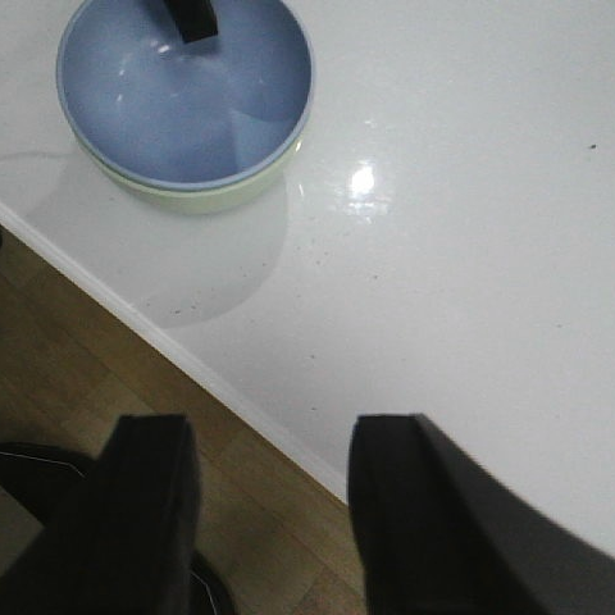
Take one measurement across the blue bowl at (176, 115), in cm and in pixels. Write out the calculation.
Real size ≈ 13.0 cm
Opposite edges: (59, 96), (310, 96)
Size in the image = 310 − 59 = 251 px
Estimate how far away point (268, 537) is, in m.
1.046
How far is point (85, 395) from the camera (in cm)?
113.4
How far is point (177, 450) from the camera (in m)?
0.097
